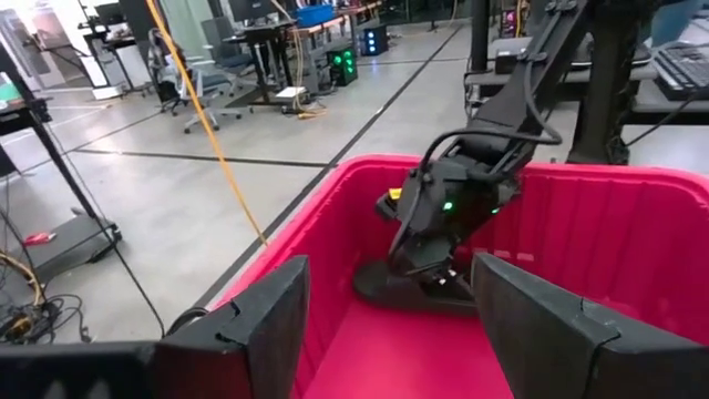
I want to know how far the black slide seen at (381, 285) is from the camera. Approximately 54.6cm.
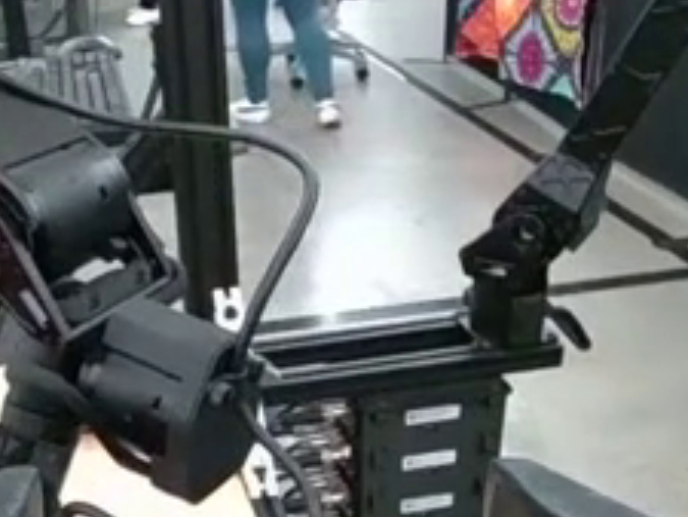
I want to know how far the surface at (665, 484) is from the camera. Approximately 213.5cm.
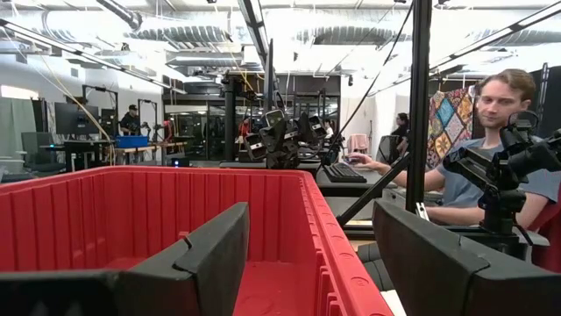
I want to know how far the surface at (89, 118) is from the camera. Approximately 405.7cm.
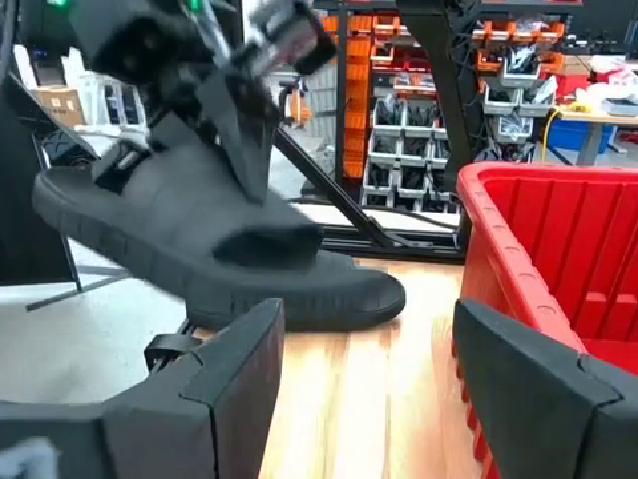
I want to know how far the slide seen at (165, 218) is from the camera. Approximately 27.9cm.
